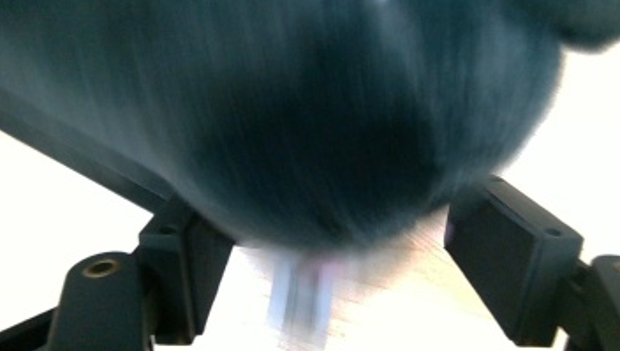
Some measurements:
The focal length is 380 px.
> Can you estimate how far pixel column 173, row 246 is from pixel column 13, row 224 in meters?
0.168 meters
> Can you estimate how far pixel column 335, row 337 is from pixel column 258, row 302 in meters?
0.042 meters
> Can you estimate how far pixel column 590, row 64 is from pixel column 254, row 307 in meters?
0.205 meters
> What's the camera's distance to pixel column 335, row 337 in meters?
0.186 meters
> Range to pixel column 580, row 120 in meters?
0.189 meters
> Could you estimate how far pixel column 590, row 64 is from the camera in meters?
0.190 meters
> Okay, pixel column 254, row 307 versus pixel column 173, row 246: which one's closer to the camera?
Pixel column 173, row 246
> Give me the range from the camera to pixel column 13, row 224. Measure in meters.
0.187 meters
